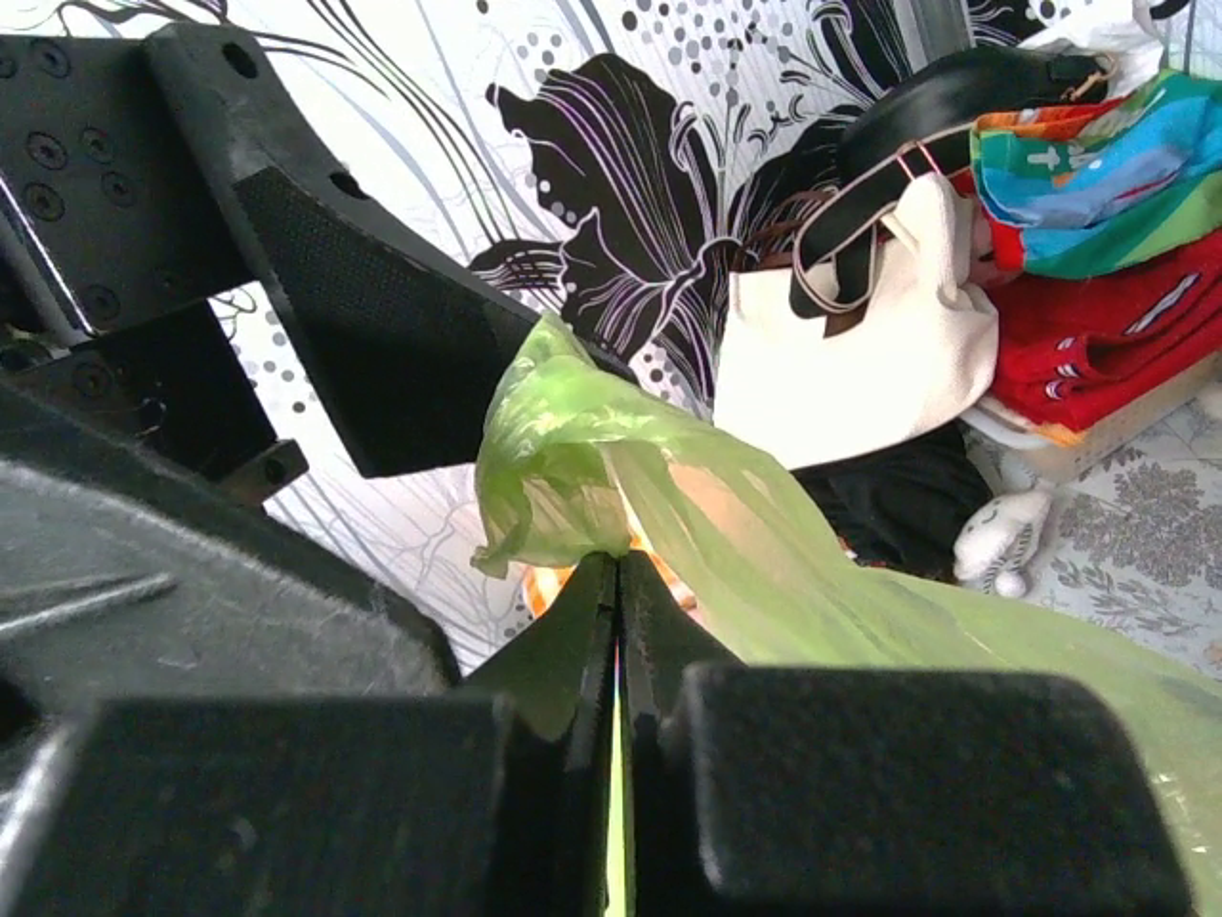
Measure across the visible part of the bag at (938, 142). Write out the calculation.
Real size ≈ 26.3 cm
Endpoints: (792, 272), (1041, 51)
Apparent size = √((1041 − 792)² + (272 − 51)²) = 333 px
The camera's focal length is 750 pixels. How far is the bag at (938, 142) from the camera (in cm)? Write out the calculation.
Distance = focal length × real size ÷ apparent size = 750 × 26.3 ÷ 333 = 59.2 cm
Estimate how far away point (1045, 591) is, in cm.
59.3
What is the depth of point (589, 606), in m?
0.108
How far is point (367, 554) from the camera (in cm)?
75.0
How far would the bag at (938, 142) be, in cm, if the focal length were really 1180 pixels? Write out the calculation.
Distance = focal length × real size ÷ apparent size = 1180 × 26.3 ÷ 333 = 93.2 cm
